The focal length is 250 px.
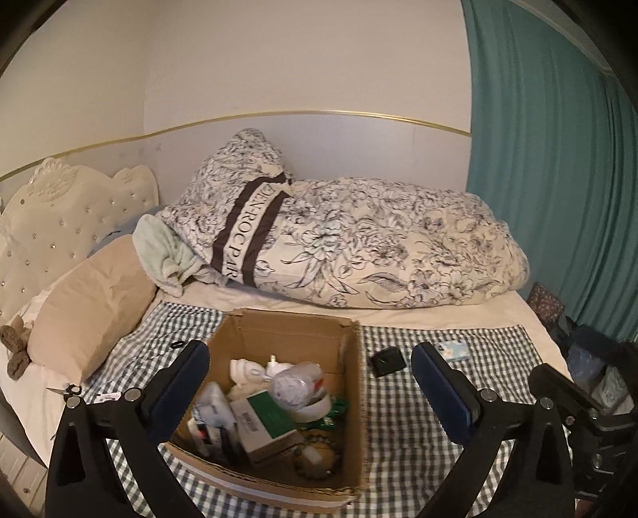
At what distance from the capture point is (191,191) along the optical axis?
0.993 m

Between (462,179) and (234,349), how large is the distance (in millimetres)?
1340

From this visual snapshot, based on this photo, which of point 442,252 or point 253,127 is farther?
point 253,127

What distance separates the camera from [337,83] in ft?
3.211

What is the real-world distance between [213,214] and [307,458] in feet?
2.172

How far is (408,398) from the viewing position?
1.315ft

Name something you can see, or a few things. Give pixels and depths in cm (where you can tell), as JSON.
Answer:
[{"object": "green-and-white carton", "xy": [267, 422], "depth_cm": 29.0}, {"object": "floor", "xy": [21, 470]}, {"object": "pale blue packet", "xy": [455, 351], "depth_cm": 46.7}, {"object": "teal curtain", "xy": [558, 159]}, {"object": "black ring", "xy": [177, 344]}, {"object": "beige pillow", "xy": [87, 311]}]

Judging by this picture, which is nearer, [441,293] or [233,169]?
[441,293]

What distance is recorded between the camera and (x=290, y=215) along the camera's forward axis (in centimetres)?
65.2

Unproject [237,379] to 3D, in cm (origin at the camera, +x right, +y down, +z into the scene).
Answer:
(-12.6, 18.5, 38.8)

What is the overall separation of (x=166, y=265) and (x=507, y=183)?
1736 millimetres

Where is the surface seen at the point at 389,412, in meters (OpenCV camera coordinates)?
(0.146, 0.253, 0.380)

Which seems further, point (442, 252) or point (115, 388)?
point (442, 252)

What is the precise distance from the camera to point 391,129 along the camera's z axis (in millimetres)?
1047

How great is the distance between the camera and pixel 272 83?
1027 mm

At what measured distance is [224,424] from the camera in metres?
0.246

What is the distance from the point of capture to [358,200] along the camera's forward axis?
2.442ft

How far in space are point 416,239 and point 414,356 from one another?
0.654 meters
